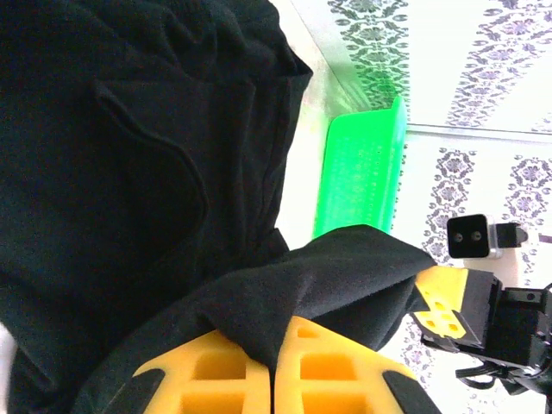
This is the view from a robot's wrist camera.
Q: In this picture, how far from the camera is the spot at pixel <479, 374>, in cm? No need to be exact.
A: 30
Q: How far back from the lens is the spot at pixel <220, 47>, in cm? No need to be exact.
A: 24
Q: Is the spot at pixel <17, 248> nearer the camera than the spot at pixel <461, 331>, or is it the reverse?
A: spot at pixel <17, 248>
